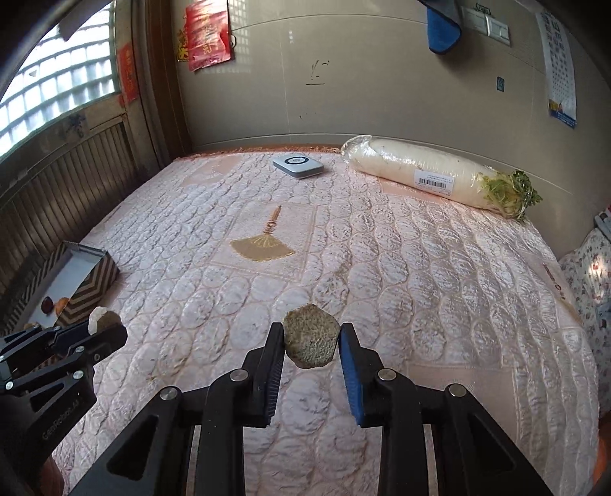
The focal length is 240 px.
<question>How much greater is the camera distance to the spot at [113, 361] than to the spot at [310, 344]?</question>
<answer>4.1 centimetres</answer>
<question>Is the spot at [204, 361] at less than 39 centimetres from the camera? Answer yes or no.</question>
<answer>yes</answer>
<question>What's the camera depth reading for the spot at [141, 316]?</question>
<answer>18.7 centimetres</answer>
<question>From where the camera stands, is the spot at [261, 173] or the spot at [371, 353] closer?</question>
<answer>the spot at [371, 353]</answer>
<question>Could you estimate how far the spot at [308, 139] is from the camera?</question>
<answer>63.2 centimetres</answer>
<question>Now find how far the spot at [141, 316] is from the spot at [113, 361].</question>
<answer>5.6 centimetres</answer>
